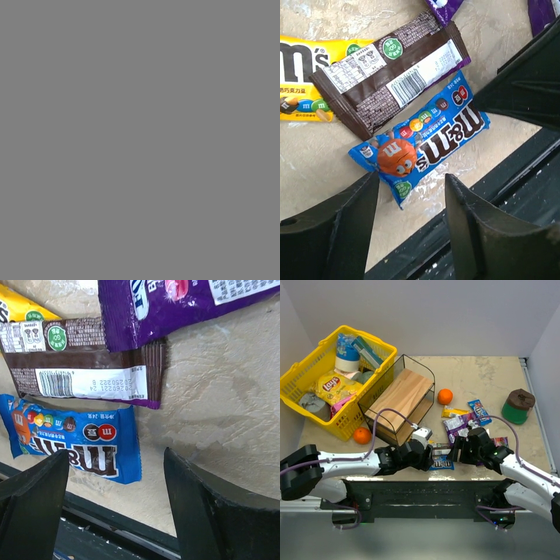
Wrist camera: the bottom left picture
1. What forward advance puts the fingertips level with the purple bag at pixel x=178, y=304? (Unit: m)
That'd be 0.031m.
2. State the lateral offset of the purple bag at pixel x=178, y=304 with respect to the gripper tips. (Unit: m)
0.030m to the right to line up with the purple bag at pixel x=178, y=304.
